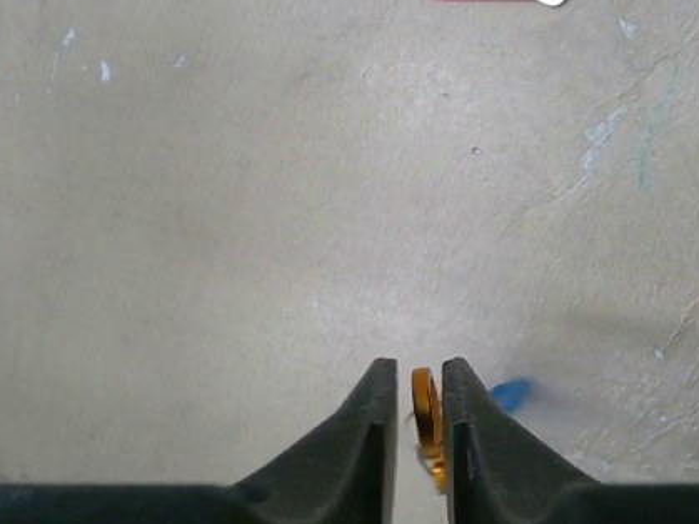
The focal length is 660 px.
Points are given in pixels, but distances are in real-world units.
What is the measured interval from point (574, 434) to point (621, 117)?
97mm

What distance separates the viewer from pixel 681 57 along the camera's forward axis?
0.16 metres

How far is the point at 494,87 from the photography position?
0.623 feet

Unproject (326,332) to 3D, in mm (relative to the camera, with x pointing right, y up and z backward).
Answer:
(-8, -26, -238)

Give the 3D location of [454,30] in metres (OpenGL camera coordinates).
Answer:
(0.031, 0.067, -0.193)

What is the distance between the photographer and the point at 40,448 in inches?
13.39

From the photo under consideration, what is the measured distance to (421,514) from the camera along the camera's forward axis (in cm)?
23.2

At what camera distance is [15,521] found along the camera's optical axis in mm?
35

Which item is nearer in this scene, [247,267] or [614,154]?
[614,154]

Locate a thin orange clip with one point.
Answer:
(424,433)

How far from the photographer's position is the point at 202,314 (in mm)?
266

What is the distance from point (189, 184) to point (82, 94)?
61mm

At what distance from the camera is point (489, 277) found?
0.20m

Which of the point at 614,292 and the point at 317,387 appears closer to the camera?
the point at 614,292

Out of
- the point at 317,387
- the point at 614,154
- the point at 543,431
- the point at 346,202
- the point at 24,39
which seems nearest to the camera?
the point at 614,154

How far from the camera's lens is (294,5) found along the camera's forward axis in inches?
8.60

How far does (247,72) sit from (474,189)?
0.09 meters

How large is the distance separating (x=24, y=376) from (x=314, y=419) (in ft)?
0.55
